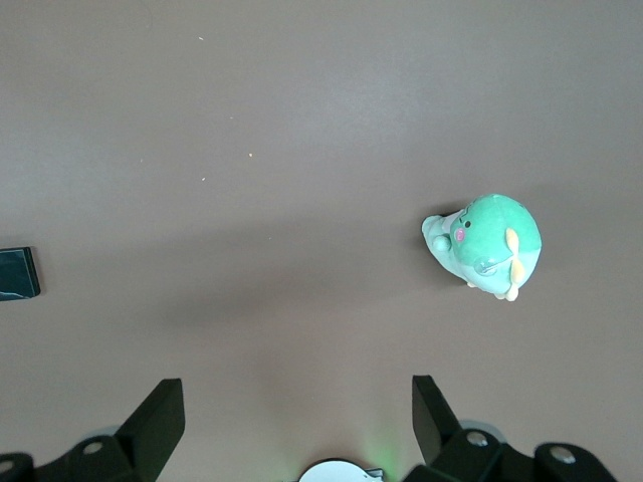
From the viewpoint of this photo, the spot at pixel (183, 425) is 15.3 centimetres away.
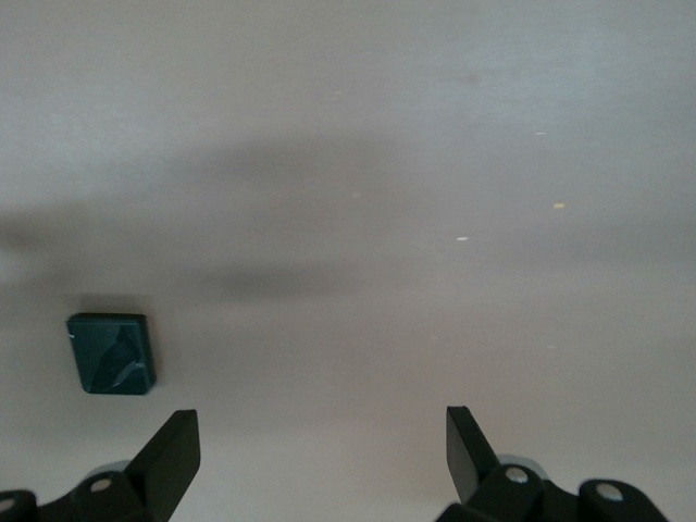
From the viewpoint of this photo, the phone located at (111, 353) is 40.2 centimetres away.
